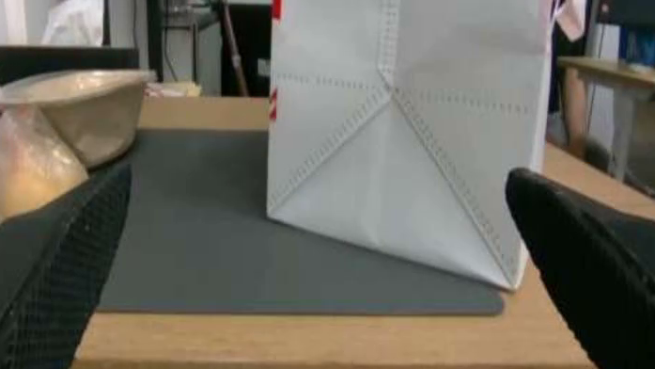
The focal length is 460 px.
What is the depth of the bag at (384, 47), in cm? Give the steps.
Actual size ≈ 18.8 cm
Edges: (272, 43), (550, 54)
Size in the image = √((550 - 272)² + (54 - 43)²) = 278 px
Depth = focal length × actual size / size in the image = 460 × 18.8 / 278 = 31.1 cm
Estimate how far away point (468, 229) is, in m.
0.305
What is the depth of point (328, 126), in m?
0.346
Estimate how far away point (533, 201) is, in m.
0.111
